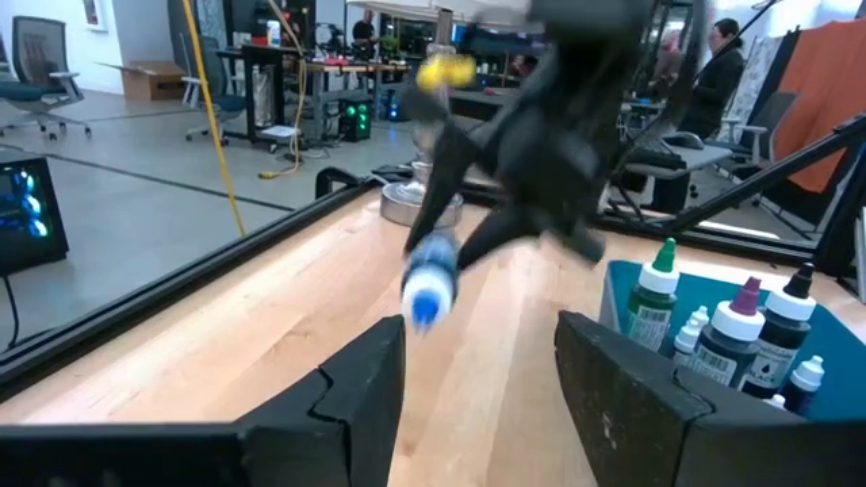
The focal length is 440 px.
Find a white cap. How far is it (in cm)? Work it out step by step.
Location: (807, 376)
Opposite edges: (800, 387), (822, 359)
Size in the image = sqrt((822 - 800)**2 + (387 - 359)**2) = 36 px
True size ~ 2.6 cm
Depth = focal length * true size / size in the image = 440 * 2.6 / 36 = 31.8 cm
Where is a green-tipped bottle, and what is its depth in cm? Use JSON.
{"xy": [654, 295], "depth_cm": 32.7}
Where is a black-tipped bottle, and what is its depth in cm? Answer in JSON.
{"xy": [789, 306], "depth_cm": 30.9}
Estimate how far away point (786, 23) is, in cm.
414.2
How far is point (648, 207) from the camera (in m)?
0.779
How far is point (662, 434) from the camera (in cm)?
6.3
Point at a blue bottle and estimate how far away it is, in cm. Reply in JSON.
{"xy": [428, 290], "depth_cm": 23.4}
